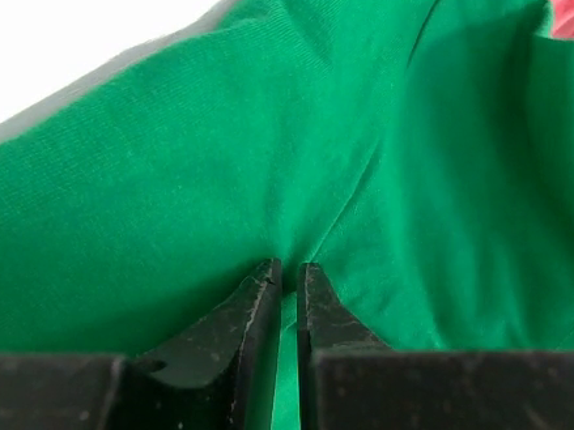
Q1. How far is pixel [322, 231] from where the picture was taken (cm)? No need to be exact. Just the number.
A1. 16

Q2. Of pixel [20, 215] and pixel [365, 199], which one is farther from the camera?
A2. pixel [365, 199]

Q3. How far would I have to move to get from pixel [365, 199] to pixel [51, 7] in a straight line (cm)? No need to be exact. Just the number.
A3. 11

Q4. Okay, how far behind pixel [94, 49] does pixel [438, 130] sit (cm)? No need to be exact. Just the number.
A4. 9

Q5. Who's closer to the camera, pixel [51, 7] or pixel [396, 403]?
A5. pixel [396, 403]

Q6. How far is it from pixel [438, 130] over to pixel [322, 231] (cm)? No need to be exact. Just the number.
A6. 7

